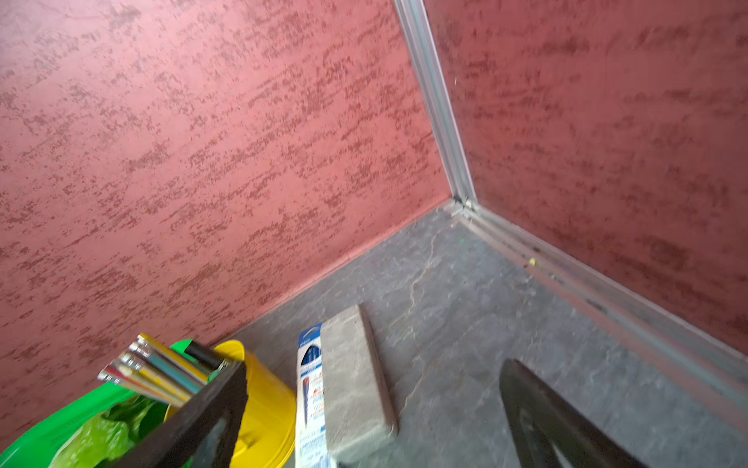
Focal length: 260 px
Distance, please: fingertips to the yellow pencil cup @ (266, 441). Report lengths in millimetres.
It measures 264 mm.
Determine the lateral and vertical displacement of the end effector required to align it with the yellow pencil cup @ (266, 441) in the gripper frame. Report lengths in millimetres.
It's 110 mm left and 222 mm down.
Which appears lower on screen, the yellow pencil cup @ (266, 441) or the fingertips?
In the image, the yellow pencil cup @ (266, 441) appears lower than the fingertips.
